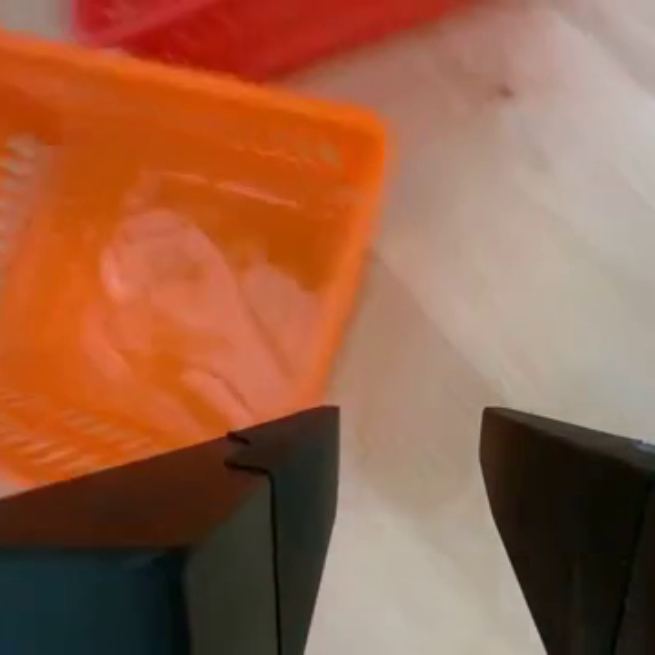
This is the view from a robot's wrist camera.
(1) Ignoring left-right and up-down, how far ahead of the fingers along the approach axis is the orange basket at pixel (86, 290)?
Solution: 127 mm.
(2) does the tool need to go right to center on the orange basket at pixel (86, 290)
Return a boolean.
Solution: False
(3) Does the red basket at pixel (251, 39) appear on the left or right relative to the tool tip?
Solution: Left.
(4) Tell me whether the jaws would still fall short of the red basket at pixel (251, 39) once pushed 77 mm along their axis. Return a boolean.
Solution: True
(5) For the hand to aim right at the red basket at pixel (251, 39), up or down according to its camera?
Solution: Up.
